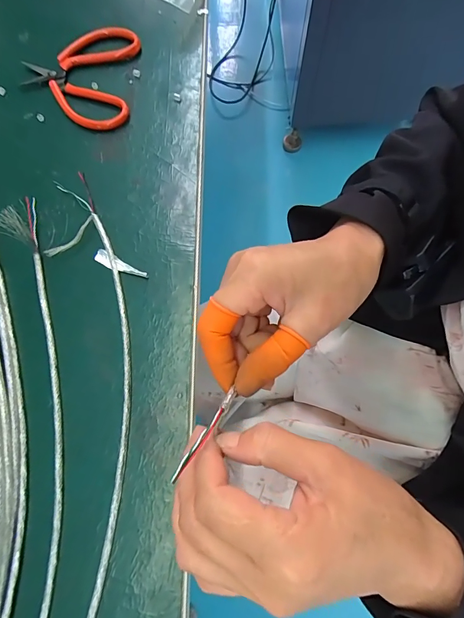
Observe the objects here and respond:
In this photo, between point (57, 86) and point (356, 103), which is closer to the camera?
point (57, 86)

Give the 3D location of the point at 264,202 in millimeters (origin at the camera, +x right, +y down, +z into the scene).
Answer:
(114, -379, 1292)

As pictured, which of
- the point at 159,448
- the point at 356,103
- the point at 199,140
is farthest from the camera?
the point at 356,103

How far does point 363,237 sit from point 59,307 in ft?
0.726

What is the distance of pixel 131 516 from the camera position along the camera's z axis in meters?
0.236

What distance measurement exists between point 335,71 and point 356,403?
2.987 feet

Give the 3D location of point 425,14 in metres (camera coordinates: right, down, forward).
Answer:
(0.418, -0.637, 0.785)

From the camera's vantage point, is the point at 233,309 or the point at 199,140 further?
the point at 199,140

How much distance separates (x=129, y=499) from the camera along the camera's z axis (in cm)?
23.9

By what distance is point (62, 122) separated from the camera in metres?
0.320

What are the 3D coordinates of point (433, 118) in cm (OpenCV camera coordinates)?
(15.9, -15.2, 28.8)

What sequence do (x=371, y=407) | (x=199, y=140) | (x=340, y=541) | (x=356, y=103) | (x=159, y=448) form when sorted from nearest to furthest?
(x=340, y=541)
(x=159, y=448)
(x=199, y=140)
(x=371, y=407)
(x=356, y=103)

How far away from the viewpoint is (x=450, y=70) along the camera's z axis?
0.924 m

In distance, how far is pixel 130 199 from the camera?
0.301m

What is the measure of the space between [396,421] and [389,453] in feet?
0.107

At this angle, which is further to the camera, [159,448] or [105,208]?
[105,208]

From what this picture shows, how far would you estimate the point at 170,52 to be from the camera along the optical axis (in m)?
0.341

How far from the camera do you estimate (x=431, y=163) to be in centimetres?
25.9

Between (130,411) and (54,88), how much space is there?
0.293 metres

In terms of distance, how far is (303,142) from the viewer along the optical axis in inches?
46.41

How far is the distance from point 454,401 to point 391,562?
20.6 cm

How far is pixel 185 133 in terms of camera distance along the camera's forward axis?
316 mm

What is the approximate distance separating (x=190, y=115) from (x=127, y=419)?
260 mm
